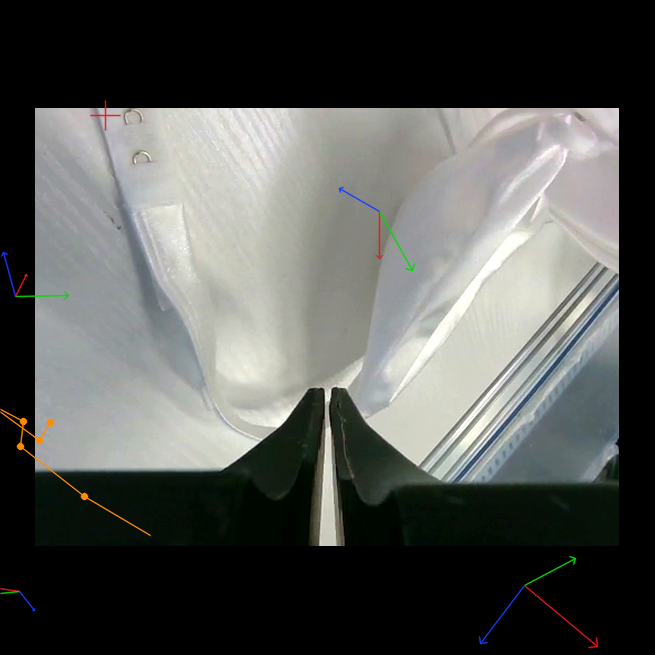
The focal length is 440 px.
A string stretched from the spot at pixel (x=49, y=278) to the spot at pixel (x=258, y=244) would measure 7 cm.
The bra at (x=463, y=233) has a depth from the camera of 17 cm.
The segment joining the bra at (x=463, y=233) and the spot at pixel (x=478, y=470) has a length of 30 cm.
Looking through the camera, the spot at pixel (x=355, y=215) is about 19 cm away.
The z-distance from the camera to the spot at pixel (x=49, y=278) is 13 cm.
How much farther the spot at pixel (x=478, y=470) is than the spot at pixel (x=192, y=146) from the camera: 27 cm.
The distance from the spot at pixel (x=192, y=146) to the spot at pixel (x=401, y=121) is 9 cm.
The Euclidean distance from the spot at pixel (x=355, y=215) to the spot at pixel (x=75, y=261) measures 11 cm.
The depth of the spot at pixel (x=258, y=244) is 16 cm.
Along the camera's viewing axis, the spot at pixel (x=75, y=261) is 13 cm out.
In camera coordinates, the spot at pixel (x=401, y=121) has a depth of 18 cm.
